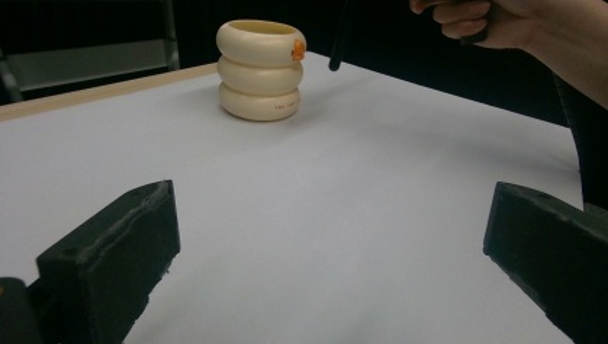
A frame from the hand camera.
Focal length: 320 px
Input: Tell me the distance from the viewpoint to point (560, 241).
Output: 7.1 centimetres
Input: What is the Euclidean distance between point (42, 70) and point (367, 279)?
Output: 174.9 centimetres
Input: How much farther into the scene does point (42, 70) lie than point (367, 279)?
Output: 116.4 centimetres
